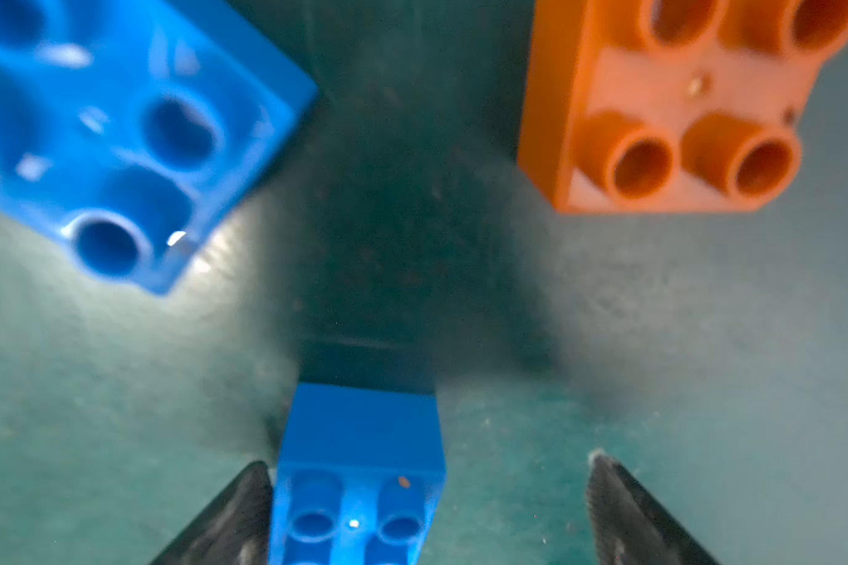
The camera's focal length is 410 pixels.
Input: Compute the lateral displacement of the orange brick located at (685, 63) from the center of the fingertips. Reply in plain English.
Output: Lining my fingers up with the orange brick located at (685, 63) takes a sideways move of 3.2 centimeters to the right.
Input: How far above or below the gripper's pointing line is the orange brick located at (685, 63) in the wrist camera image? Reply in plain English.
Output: In the tool frame, the up-or-down offset from the tool line to the orange brick located at (685, 63) is 8.5 centimeters up.
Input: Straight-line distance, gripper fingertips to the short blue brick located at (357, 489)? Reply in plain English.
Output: The distance from the fingertips to the short blue brick located at (357, 489) is 2.2 centimeters.
